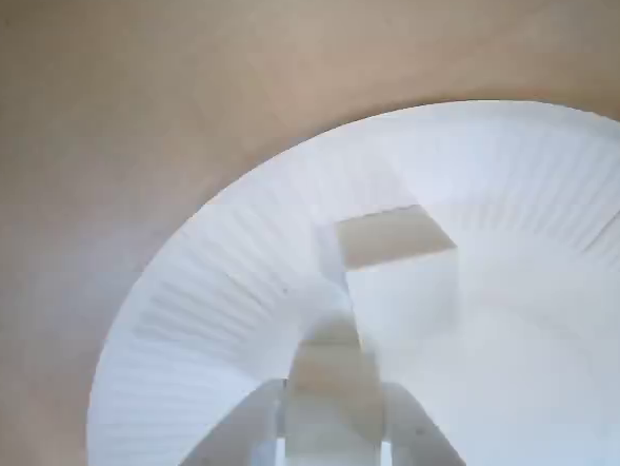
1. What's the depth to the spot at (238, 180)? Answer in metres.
From the lens, the spot at (238, 180) is about 0.116 metres away.
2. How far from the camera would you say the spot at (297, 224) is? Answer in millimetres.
In this image, the depth of the spot at (297, 224) is roughly 123 millimetres.
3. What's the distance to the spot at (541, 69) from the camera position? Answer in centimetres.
From the lens, the spot at (541, 69) is about 12.6 centimetres away.
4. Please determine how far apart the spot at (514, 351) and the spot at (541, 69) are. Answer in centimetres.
The distance of the spot at (514, 351) from the spot at (541, 69) is about 10.0 centimetres.
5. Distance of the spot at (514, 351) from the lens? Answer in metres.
The spot at (514, 351) appears at a camera distance of 0.145 metres.
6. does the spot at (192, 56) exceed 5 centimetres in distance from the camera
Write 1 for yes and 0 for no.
1
